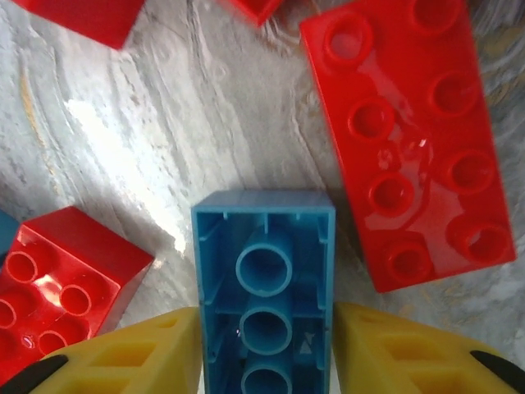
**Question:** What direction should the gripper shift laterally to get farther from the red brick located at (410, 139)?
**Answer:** left

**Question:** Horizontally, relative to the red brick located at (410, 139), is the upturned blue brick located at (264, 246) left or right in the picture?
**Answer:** left

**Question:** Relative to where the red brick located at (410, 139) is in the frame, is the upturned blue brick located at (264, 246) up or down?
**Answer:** down

